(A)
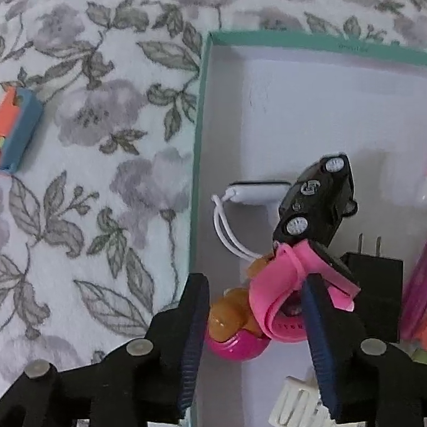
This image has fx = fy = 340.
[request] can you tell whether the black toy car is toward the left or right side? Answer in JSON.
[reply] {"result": "right"}
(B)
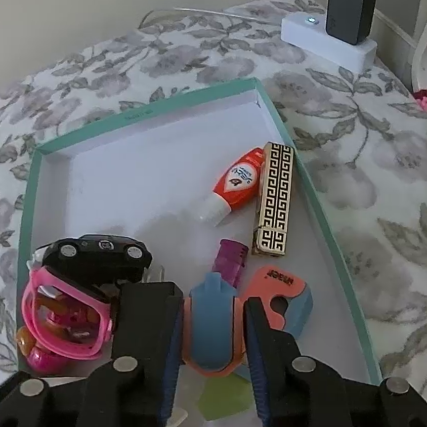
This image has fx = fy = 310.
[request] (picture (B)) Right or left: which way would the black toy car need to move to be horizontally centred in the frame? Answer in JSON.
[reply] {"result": "right"}
